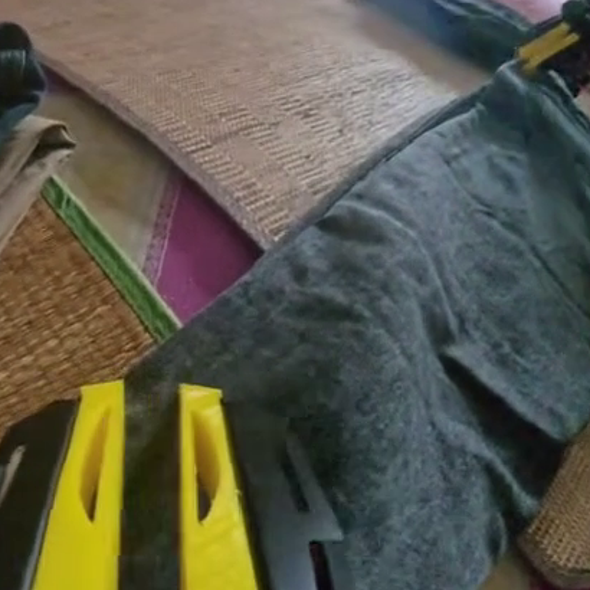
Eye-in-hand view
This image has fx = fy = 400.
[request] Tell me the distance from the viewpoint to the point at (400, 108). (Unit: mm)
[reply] Depth: 475 millimetres.
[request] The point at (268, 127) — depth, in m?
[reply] That's 0.374 metres.
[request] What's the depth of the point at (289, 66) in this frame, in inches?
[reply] 18.4 inches from the camera.
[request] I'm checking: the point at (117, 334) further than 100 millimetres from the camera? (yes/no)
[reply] yes
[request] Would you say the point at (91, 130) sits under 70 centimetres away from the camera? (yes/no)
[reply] yes
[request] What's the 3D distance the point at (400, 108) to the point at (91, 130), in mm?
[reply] They're about 344 millimetres apart.
